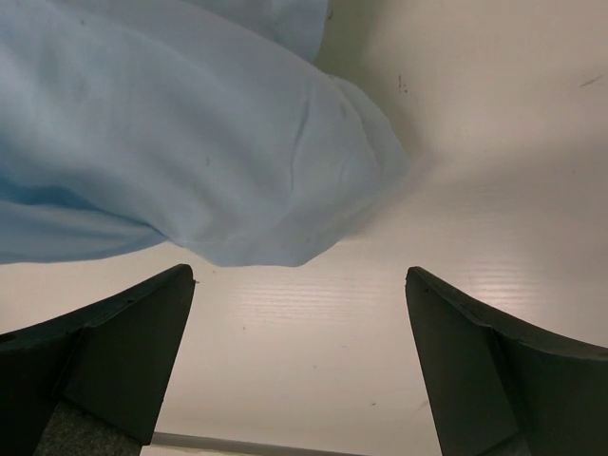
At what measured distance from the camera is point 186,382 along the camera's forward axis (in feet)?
1.300

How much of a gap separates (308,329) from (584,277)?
22.3 cm

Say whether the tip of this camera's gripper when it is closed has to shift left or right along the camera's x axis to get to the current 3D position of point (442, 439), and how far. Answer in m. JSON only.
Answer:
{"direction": "right", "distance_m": 0.044}

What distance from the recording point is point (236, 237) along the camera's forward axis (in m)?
0.226

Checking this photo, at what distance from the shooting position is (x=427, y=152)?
0.913ft

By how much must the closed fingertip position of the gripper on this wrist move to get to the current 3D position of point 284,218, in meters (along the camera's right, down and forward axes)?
(-0.011, -0.023, 0.070)

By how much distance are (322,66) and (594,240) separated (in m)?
0.235

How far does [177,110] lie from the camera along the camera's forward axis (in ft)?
0.601

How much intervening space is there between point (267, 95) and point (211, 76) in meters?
0.027

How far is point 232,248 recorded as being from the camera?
0.232m

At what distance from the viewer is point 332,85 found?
0.194 meters

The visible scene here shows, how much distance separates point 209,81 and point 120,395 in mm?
139

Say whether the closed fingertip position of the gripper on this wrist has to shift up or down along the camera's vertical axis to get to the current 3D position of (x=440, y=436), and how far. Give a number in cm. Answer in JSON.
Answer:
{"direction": "down", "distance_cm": 4.4}

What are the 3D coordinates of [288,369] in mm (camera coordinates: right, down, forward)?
(-23, 138, 358)

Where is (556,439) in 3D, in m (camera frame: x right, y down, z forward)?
(0.041, 0.036, 0.062)

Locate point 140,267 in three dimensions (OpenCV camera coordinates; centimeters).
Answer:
(-17.4, 4.3, 37.5)

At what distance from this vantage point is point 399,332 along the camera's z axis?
0.319 m

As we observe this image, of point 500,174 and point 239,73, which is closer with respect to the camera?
point 239,73

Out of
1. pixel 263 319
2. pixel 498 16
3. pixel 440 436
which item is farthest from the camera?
pixel 263 319

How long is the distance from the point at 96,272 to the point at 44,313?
0.345ft

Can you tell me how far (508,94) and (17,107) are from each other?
11.38 inches

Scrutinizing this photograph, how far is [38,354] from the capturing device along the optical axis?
0.218 ft

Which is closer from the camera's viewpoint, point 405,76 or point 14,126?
point 14,126

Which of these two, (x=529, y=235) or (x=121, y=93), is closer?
(x=121, y=93)

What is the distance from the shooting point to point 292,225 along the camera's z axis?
22.6cm

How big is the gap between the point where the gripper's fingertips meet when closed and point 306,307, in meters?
0.196

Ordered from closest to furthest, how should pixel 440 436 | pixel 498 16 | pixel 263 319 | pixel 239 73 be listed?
pixel 440 436 < pixel 239 73 < pixel 498 16 < pixel 263 319
